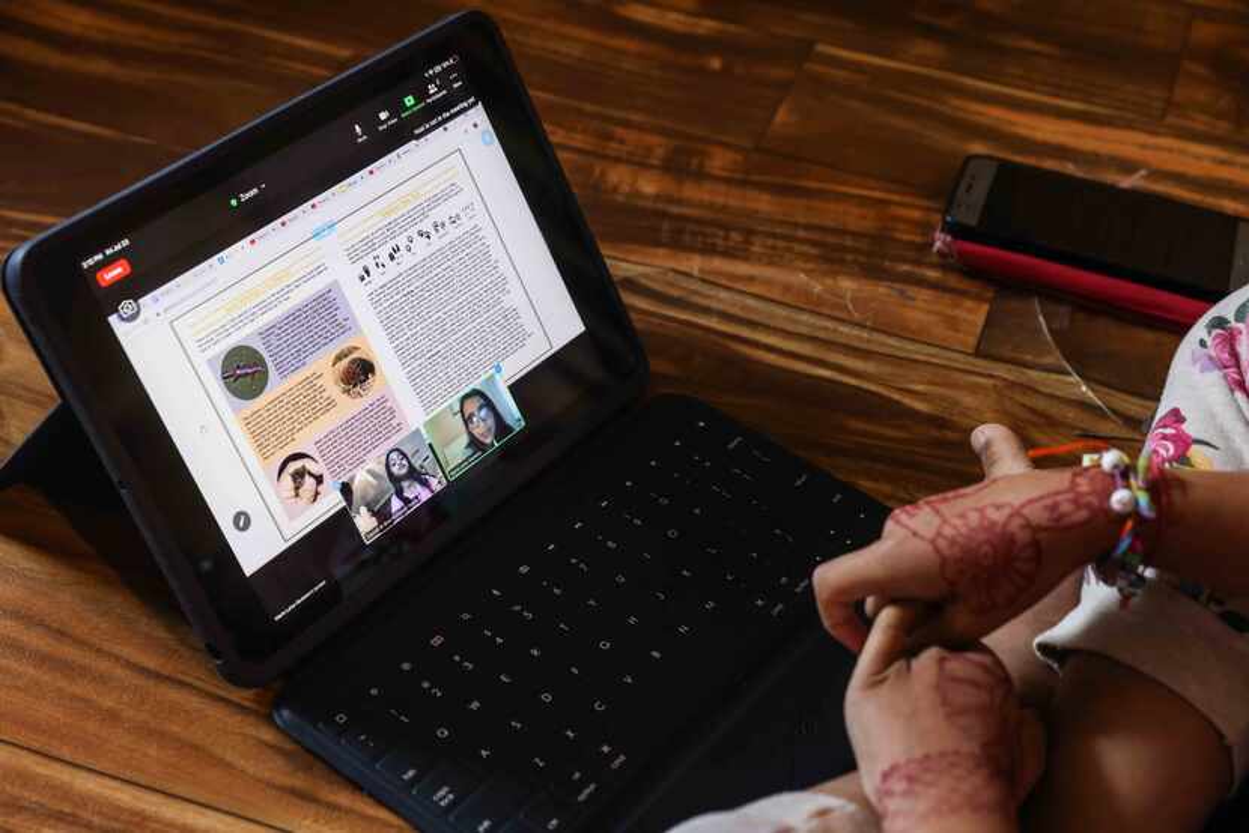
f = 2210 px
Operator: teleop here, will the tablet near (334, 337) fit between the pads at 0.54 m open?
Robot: yep
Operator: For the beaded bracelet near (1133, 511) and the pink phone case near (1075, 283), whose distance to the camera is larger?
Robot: the pink phone case
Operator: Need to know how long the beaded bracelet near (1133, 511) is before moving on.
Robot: 0.054 m
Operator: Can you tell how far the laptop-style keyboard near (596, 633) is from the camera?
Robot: 0.909 m
